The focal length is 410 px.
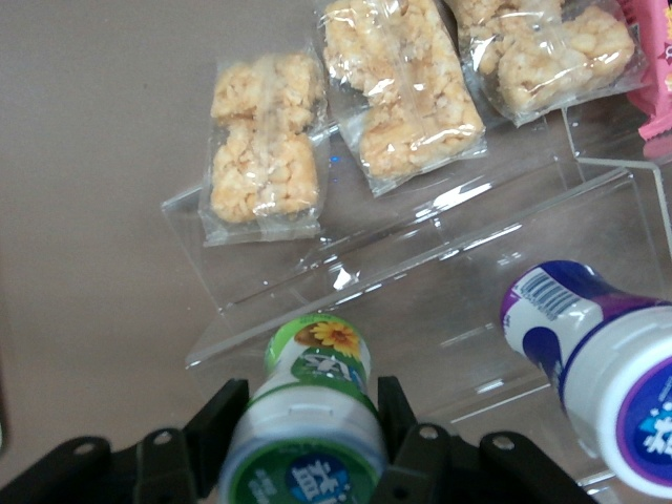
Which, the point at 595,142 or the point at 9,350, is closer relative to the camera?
the point at 595,142

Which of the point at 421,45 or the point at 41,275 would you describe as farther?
the point at 41,275

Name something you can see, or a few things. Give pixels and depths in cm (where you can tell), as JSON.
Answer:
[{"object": "blue-capped bottle", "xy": [599, 356], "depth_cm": 11.9}, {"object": "clear acrylic stand", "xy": [420, 285]}, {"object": "green gum", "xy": [305, 420], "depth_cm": 11.3}]

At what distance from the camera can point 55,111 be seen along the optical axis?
0.264 metres

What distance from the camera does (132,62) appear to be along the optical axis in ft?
0.842

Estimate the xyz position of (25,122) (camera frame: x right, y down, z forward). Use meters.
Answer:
(-0.209, -0.087, 0.266)

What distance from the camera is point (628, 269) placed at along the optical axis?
0.270 m

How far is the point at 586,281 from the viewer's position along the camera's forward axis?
0.159 m

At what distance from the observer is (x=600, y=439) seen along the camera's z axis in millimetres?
116

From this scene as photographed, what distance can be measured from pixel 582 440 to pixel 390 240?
168 mm

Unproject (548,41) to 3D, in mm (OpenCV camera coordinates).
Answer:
(104, -105, 200)

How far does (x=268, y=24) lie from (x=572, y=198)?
22.5cm

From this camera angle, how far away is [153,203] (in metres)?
0.275

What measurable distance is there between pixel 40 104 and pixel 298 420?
0.916 ft

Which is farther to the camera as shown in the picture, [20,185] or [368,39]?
[20,185]

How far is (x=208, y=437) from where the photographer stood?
11.1cm

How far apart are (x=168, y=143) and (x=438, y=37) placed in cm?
17.9

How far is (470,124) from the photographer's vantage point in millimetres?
201
